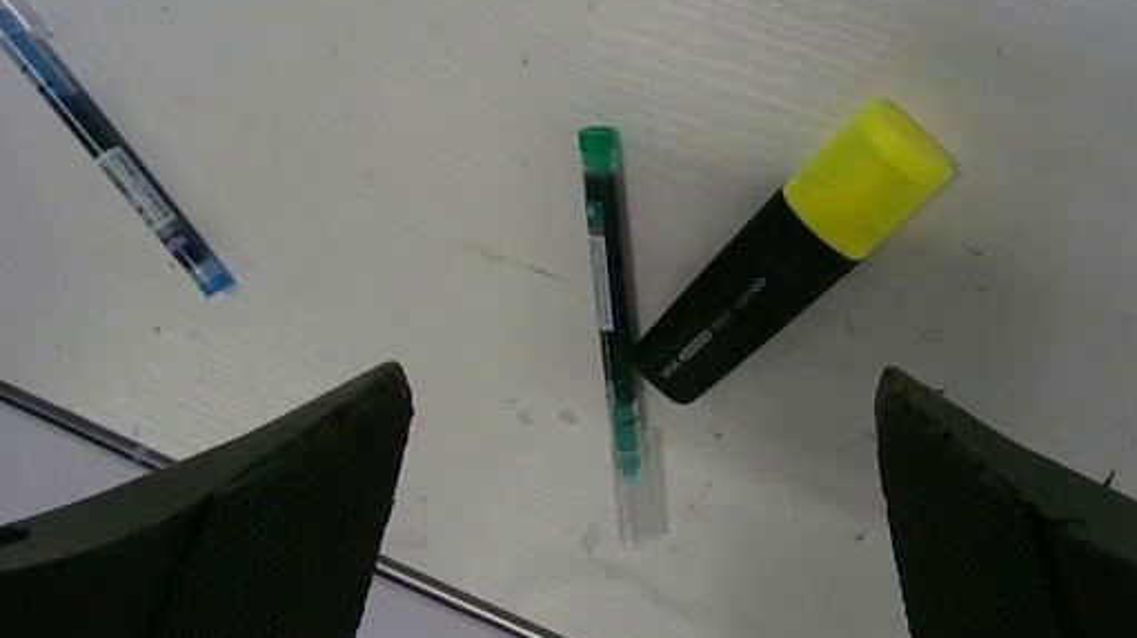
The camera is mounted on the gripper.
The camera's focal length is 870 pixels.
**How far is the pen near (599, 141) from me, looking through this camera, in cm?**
23.1

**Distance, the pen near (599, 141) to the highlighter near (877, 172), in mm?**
74

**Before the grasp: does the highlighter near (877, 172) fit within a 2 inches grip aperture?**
yes

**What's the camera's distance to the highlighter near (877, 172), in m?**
0.203

